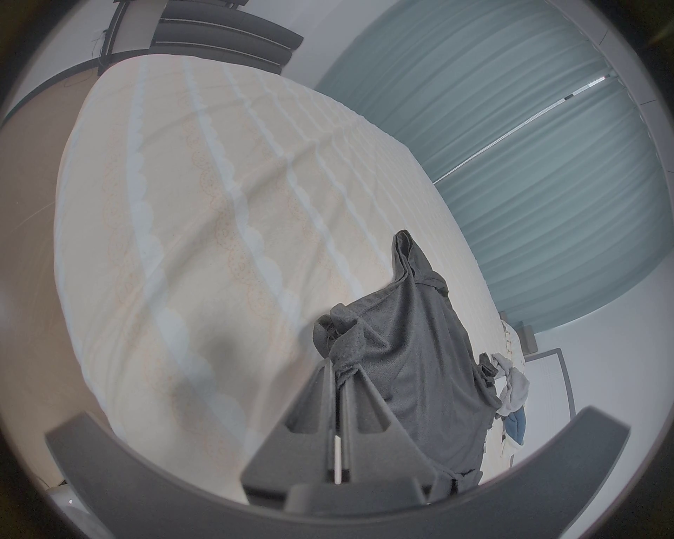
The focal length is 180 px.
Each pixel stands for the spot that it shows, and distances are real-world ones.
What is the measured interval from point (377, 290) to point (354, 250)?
2.03 inches

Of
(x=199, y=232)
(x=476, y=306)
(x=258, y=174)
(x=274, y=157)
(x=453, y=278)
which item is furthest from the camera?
(x=476, y=306)

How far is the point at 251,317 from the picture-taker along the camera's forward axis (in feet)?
0.364

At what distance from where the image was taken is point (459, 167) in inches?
43.98

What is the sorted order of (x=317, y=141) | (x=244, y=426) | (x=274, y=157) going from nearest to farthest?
1. (x=244, y=426)
2. (x=274, y=157)
3. (x=317, y=141)

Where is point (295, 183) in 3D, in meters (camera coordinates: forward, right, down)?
(0.186, -0.044, -0.094)

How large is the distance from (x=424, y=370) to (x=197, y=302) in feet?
0.784

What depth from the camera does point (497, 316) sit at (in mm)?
969

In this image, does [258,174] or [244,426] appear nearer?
[244,426]

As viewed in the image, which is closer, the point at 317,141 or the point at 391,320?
the point at 391,320

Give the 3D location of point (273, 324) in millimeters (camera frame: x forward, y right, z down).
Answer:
(119, -43, 38)

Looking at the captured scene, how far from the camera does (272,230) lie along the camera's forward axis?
147 millimetres

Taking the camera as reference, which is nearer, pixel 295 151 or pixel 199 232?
pixel 199 232

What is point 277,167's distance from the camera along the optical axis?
0.176 metres

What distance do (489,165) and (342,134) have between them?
1.376m

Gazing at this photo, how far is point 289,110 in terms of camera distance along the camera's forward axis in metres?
0.250

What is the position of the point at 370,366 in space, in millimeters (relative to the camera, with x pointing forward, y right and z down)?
(144, 30, 84)

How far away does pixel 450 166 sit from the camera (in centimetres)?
115.0

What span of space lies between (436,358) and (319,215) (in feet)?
0.808

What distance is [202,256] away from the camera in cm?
10.3

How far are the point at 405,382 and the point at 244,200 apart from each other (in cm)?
23.5

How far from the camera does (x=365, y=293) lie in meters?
0.187

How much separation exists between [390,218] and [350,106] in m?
1.810
